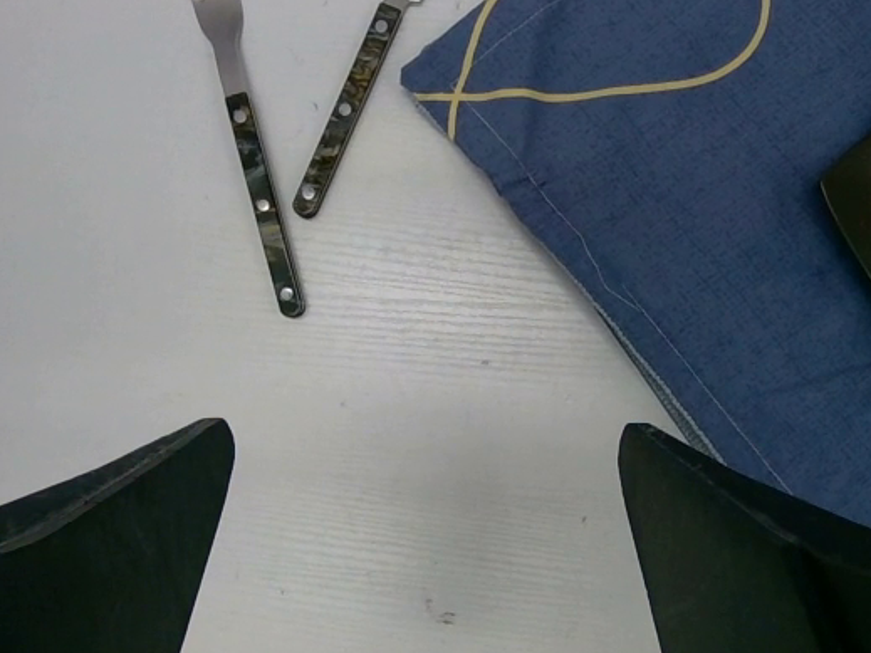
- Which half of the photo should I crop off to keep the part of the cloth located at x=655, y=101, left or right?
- Left.
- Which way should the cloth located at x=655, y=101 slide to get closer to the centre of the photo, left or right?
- Left.
